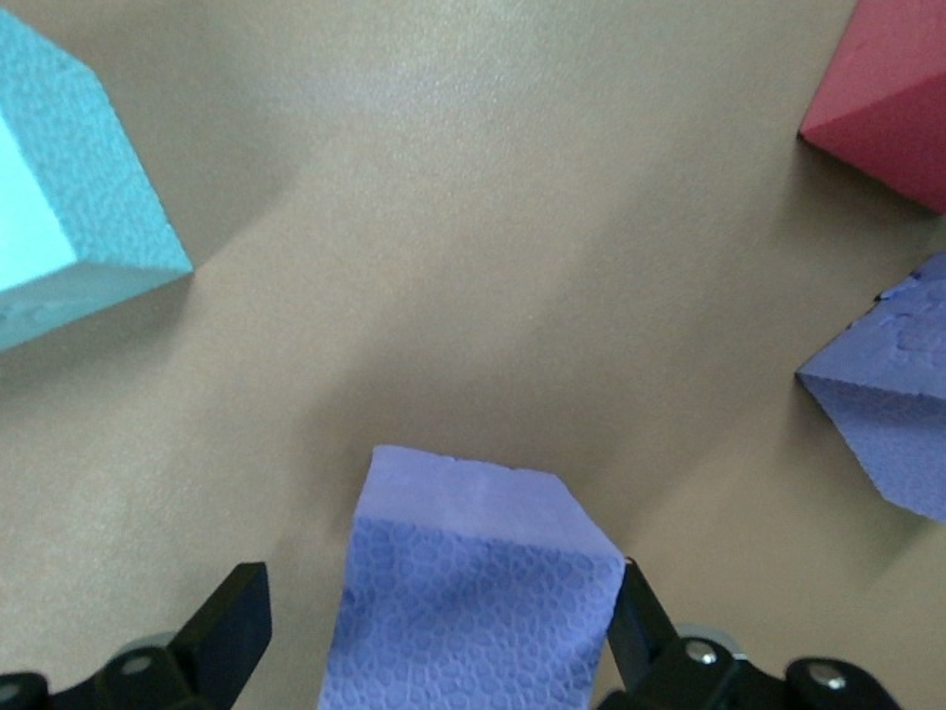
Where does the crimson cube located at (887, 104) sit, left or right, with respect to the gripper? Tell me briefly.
To reach the crimson cube located at (887, 104), the hand has to go right.

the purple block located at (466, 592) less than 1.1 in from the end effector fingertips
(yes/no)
no

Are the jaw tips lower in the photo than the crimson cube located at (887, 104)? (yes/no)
Yes.

